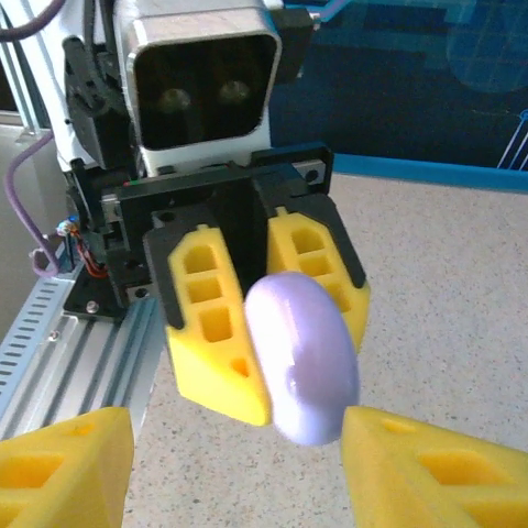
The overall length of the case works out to 1.8 inches.
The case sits 4.1 inches from the camera.
